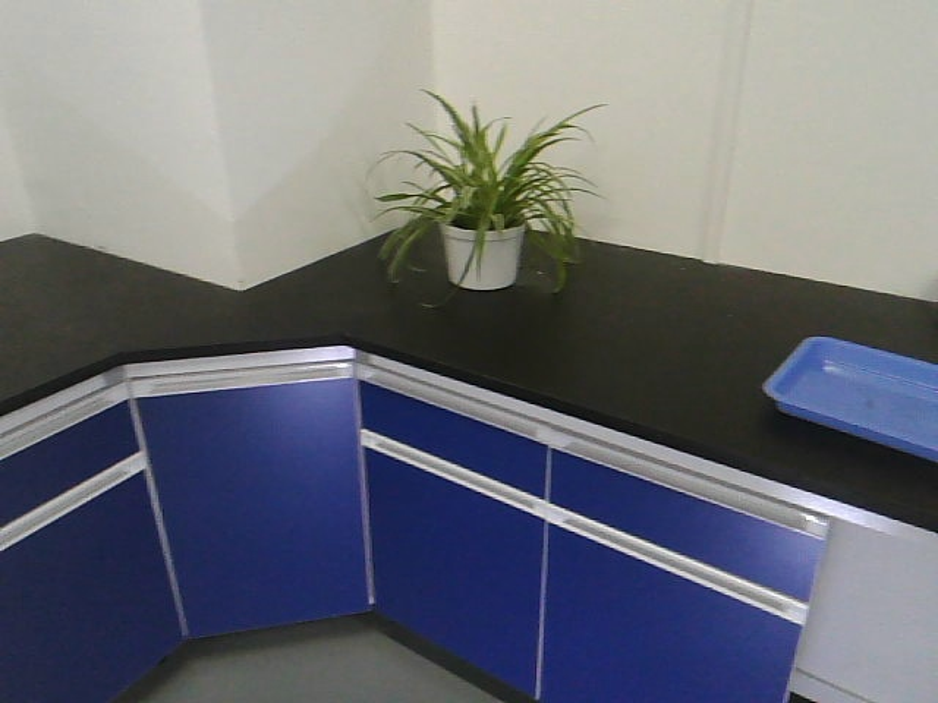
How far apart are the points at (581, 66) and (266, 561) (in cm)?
122.7
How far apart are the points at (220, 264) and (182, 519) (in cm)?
49.7
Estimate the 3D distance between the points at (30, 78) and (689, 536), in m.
1.432
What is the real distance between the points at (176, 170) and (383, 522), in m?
0.743
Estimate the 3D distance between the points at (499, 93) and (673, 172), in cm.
44.2
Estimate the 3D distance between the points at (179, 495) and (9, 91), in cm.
86.5
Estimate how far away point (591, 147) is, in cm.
159.9
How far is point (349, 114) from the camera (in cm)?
167.1
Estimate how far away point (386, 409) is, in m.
1.229
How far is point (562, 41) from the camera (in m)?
1.552
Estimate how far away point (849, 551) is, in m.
1.263
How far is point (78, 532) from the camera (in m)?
1.262
